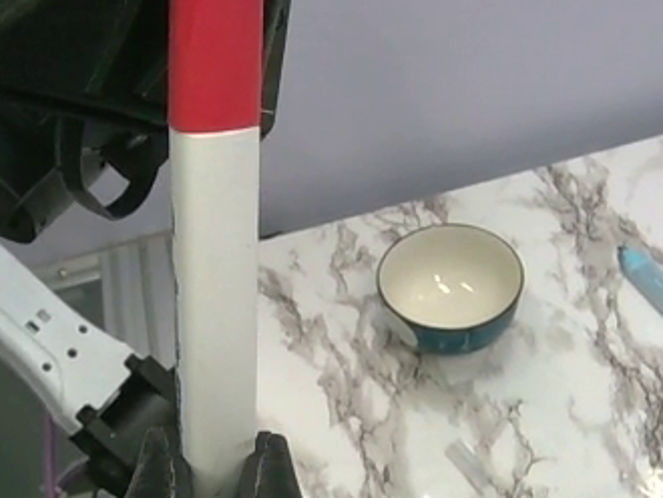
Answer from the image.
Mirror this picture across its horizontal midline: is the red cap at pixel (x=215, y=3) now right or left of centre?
left

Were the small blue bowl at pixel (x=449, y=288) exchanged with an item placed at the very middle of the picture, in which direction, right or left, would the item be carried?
right

